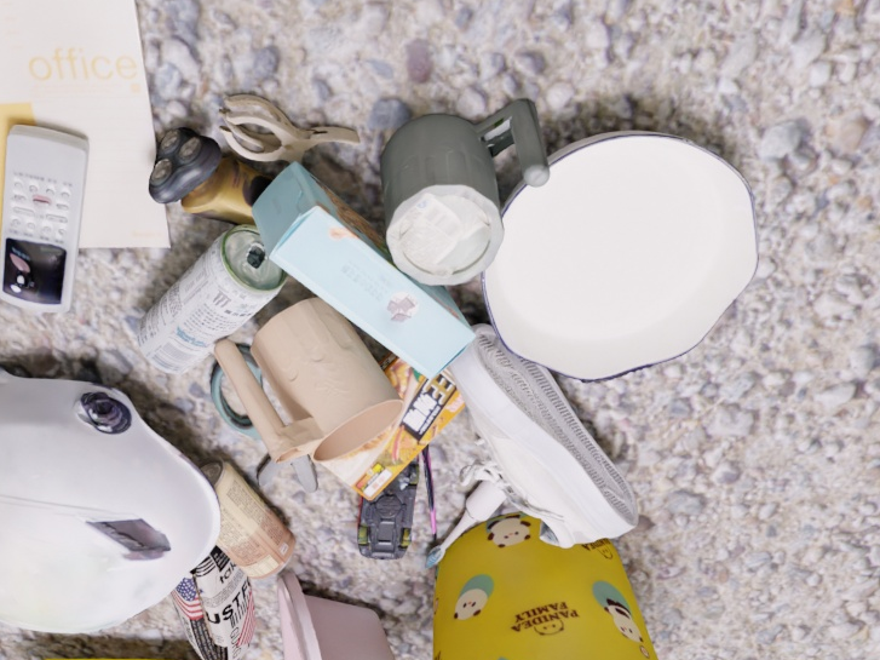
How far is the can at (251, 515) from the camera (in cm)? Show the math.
Opposite edges: (201, 469), (286, 564)
Actual size across the line of sight ~ 11.6 cm
Size in the image = sqrt((286 - 201)**2 + (564 - 469)**2) = 127 px
Focal length ~ 1110 px
Distance = focal length * actual size / size in the image = 1110 * 11.6 / 127 = 101.4 cm
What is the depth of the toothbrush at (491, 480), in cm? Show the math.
Opposite edges: (473, 412), (572, 544)
Actual size across the line of sight ~ 14.9 cm
Size in the image = sqrt((572 - 473)**2 + (544 - 412)**2) = 165 px
Distance = focal length * actual size / size in the image = 1110 * 14.9 / 165 = 100.2 cm
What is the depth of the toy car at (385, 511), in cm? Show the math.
Opposite edges: (411, 463), (397, 558)
Actual size across the line of sight ~ 8.6 cm
Size in the image = sqrt((411 - 397)**2 + (558 - 463)**2) = 96 px
Distance = focal length * actual size / size in the image = 1110 * 8.6 / 96 = 99.4 cm
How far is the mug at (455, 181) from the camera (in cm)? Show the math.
Opposite edges: (450, 114), (450, 286)
Actual size across the line of sight ~ 11.9 cm
Size in the image = 286 - 114 = 172 px
Distance = focal length * actual size / size in the image = 1110 * 11.9 / 172 = 76.8 cm
